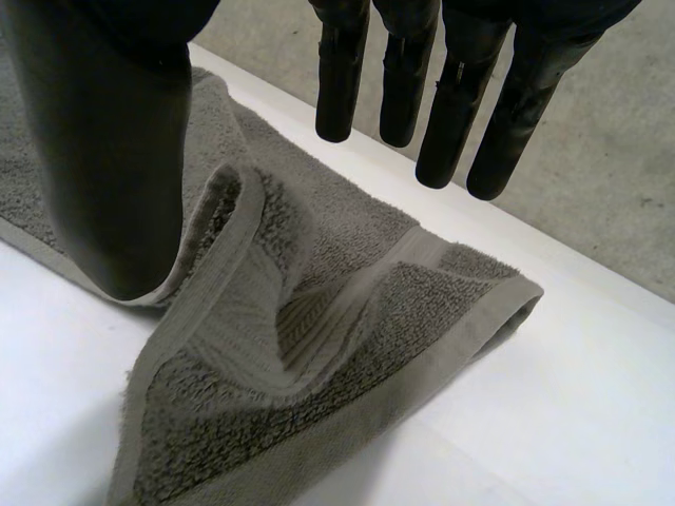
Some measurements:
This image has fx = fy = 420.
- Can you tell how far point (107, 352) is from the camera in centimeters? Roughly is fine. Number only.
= 16
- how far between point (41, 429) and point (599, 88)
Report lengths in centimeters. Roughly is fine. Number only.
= 69
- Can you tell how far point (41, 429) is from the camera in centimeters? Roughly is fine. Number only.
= 13
